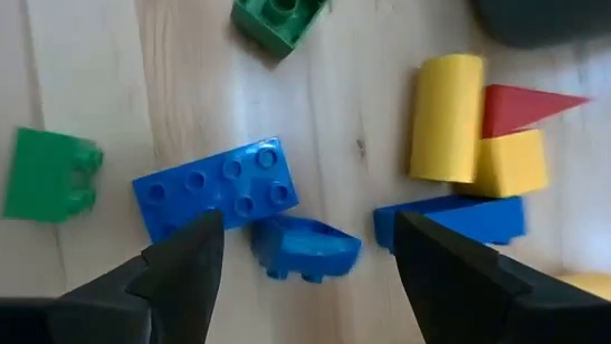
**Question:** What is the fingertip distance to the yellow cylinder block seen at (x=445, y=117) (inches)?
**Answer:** Approximately 4 in.

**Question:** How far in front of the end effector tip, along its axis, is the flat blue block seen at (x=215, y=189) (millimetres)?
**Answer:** About 38 mm, forward only.

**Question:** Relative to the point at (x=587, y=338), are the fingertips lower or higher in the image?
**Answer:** The fingertips are higher in the image.

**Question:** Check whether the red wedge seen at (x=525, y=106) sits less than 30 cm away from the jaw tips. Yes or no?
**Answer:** Yes.

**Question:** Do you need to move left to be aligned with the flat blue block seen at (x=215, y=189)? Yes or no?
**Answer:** Yes.

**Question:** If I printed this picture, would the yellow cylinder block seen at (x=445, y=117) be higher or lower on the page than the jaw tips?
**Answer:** In the picture, the yellow cylinder block seen at (x=445, y=117) appears higher than the jaw tips.

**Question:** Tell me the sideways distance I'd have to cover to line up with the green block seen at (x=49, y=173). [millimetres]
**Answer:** 87 mm to the left, more or less.

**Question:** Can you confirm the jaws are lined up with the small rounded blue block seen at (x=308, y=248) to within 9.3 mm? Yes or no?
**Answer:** No.

